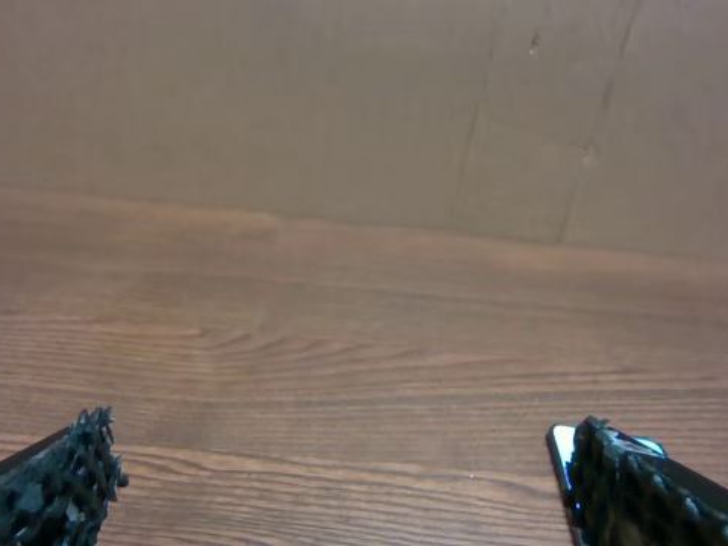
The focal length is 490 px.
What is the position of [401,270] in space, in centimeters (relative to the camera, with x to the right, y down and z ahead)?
(3.8, -0.2, 52.3)

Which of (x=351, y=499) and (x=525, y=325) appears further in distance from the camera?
(x=525, y=325)

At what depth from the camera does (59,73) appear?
52.6 cm

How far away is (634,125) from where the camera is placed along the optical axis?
57.7cm

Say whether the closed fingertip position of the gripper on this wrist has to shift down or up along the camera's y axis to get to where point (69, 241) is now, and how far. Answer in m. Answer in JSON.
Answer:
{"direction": "up", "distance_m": 0.066}

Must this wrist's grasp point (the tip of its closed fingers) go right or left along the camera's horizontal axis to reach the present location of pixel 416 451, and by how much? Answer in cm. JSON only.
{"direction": "right", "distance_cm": 3.7}

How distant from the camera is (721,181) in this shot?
0.613 m

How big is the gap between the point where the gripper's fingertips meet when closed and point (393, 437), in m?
0.241

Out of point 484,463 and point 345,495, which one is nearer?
point 345,495

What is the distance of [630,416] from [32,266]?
0.522 meters

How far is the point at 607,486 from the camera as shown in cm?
8.7

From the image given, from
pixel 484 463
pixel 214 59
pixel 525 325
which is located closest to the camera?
pixel 484 463

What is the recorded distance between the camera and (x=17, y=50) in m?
0.512

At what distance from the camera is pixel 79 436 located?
8.4 cm

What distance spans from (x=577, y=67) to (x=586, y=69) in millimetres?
11

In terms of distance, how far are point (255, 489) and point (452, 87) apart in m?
0.456

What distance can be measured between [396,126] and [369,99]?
0.044 meters

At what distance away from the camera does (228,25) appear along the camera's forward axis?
51.0 cm

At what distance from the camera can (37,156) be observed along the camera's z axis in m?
0.569

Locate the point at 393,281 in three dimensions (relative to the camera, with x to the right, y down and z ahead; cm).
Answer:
(2.9, 0.8, 49.8)

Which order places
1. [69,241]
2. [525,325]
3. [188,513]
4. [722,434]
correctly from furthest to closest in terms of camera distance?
[69,241] > [525,325] > [722,434] > [188,513]

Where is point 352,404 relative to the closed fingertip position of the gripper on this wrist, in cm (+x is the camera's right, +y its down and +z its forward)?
(-0.4, 5.8, 25.0)

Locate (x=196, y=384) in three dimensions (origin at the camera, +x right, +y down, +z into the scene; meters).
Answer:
(-0.118, 0.078, 0.342)

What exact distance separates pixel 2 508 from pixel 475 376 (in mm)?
353

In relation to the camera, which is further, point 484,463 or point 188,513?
point 484,463

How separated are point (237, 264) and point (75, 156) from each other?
26.5 centimetres

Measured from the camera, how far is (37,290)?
412mm
